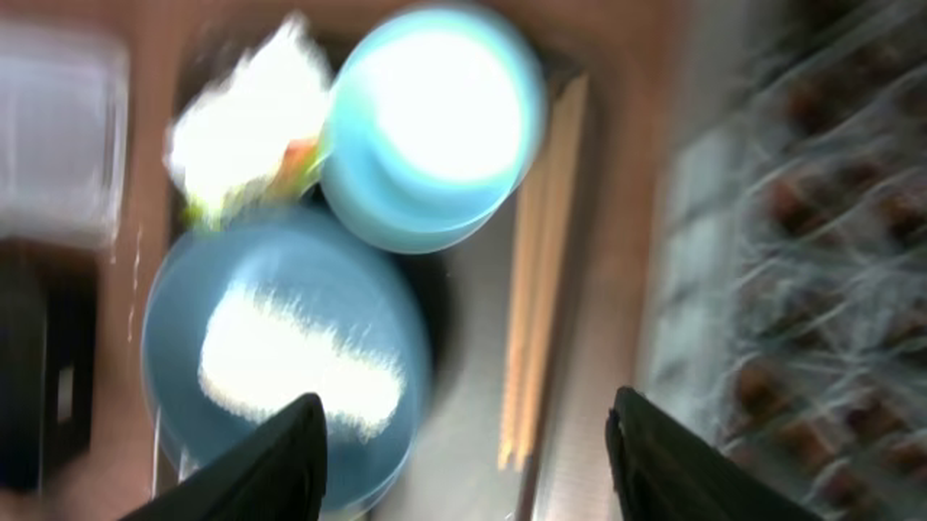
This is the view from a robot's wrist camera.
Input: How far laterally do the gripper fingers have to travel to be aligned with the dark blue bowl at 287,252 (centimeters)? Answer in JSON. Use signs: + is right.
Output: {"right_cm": -12.3}
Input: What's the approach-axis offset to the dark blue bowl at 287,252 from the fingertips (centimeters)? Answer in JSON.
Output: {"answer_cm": 23.1}
